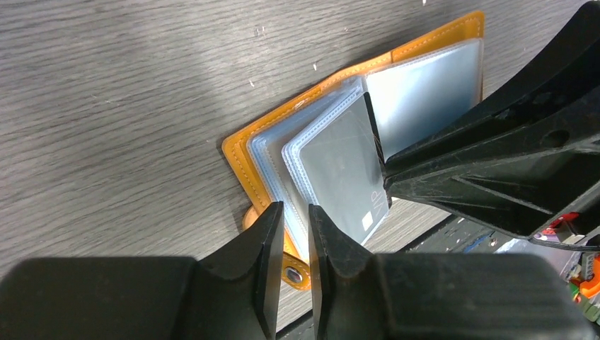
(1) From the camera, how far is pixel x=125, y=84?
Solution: 0.114 m.
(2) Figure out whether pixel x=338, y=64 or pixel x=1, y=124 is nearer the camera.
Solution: Pixel x=1, y=124.
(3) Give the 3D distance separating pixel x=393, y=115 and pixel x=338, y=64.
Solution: 0.040 m.
